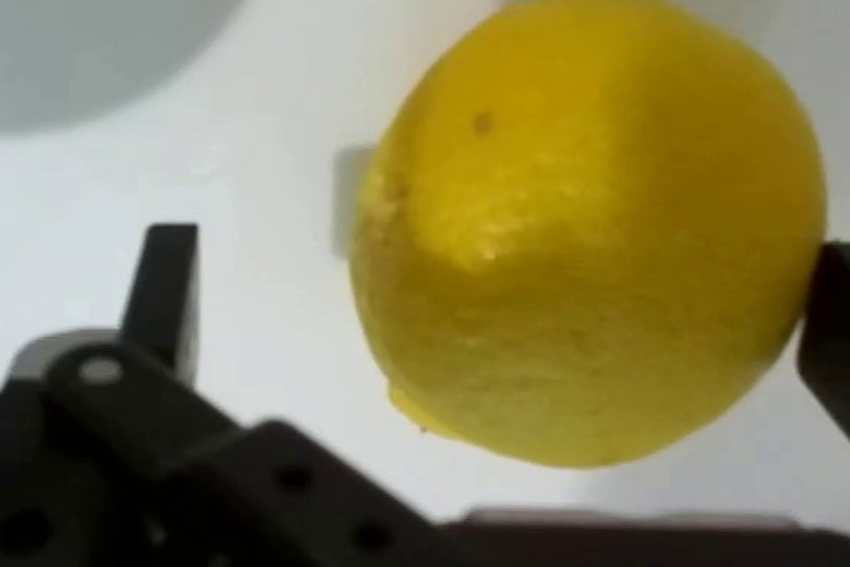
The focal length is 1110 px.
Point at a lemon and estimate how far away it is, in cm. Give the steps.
Location: (592, 210)
Edges: (512, 455), (663, 2)
Size in pixels = √((663 − 512)² + (455 − 2)²) = 478 px
Physical size ≈ 6.9 cm
Distance = focal length × physical size ÷ size in pixels = 1110 × 6.9 ÷ 478 = 16.0 cm
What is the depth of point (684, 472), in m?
0.23
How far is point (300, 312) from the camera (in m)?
0.20
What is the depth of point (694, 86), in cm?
15.1
